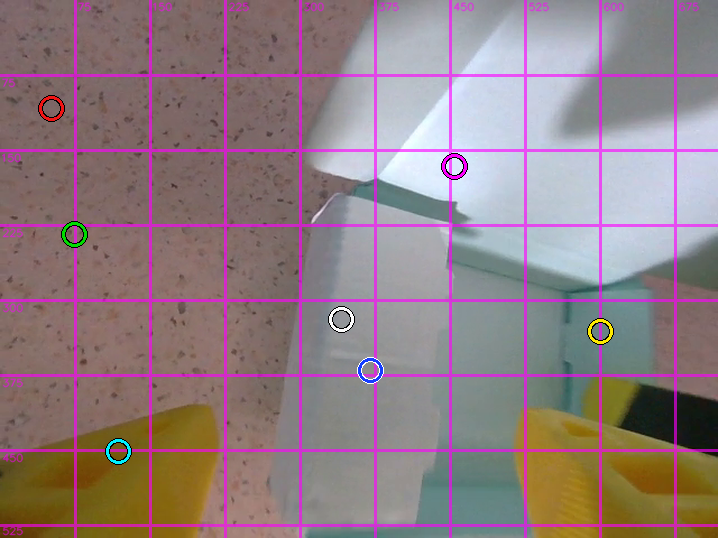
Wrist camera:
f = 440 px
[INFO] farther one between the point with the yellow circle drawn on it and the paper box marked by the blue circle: The point with the yellow circle drawn on it
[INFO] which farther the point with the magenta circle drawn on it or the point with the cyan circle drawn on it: The point with the magenta circle drawn on it
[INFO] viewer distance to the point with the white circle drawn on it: 0.127 metres
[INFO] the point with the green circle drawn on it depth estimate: 0.175 metres
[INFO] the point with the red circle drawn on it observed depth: 0.178 metres
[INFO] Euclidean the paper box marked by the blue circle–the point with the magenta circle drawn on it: 0.065 metres
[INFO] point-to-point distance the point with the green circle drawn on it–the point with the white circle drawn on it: 0.123 metres
